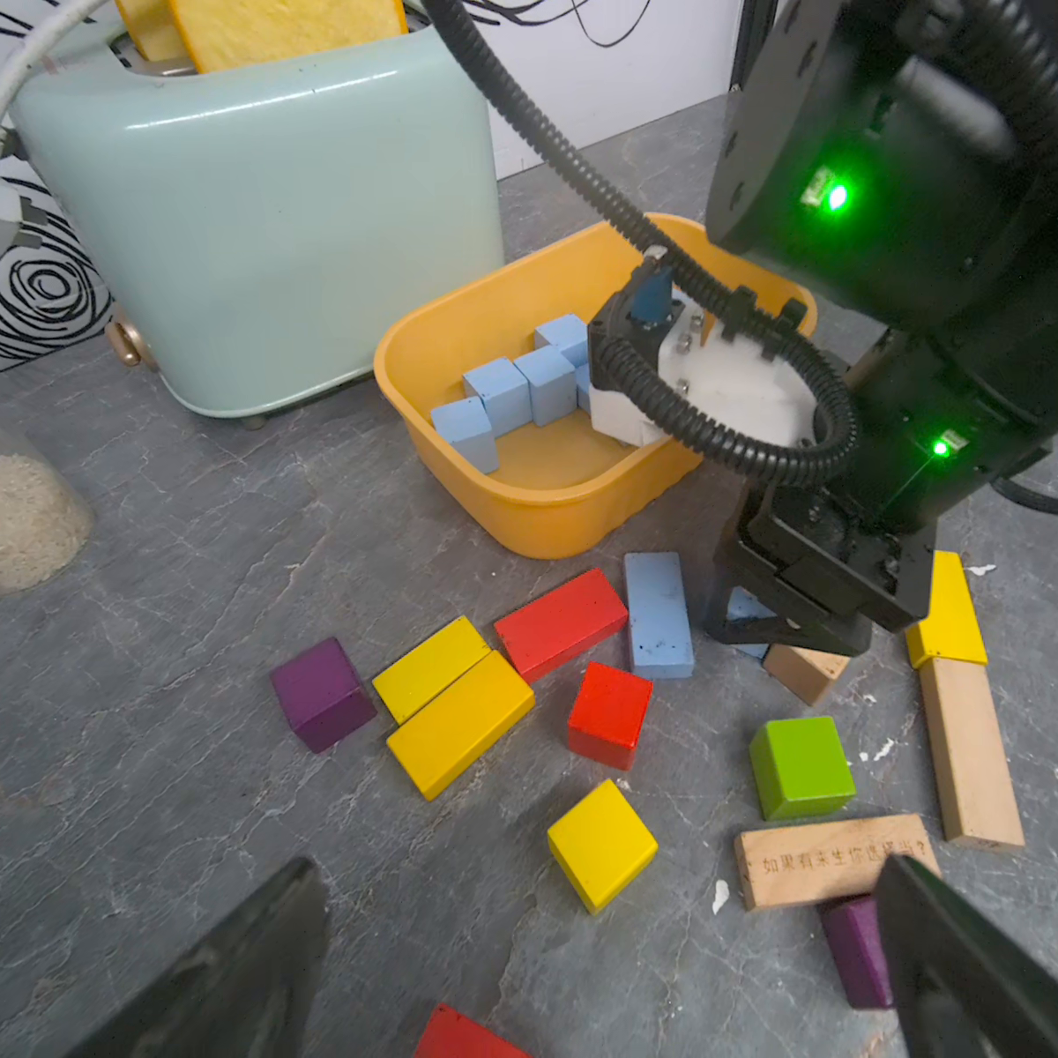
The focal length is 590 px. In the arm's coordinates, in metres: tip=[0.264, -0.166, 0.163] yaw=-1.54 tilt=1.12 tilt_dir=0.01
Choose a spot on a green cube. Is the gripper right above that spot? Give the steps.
Green cube: at (803, 763)
Spot straight below the gripper: (583, 951)
Error right in the image ≈ 0.086 m
Error up in the image ≈ 0.056 m
Image right, in the arm's axes = (cos(yaw), sin(yaw)) = (cos(-1.54), sin(-1.54)) = (0.031, -1.000)
Image up, in the arm's axes = (-sin(yaw), cos(yaw)) = (1.000, 0.031)
Move = error right · image right + error up · image up = 0.086 · (0.031, -1.000) + 0.056 · (1.000, 0.031) = (0.059, -0.084) m
Target = tip + move = (0.264, -0.166) + (0.059, -0.084) = (0.323, -0.250) m
Distance to move = √(0.059² + (-0.084)²) = 0.103 m
Lined up (within 0.02 m)? 0.103 ≥ 0.02, so no
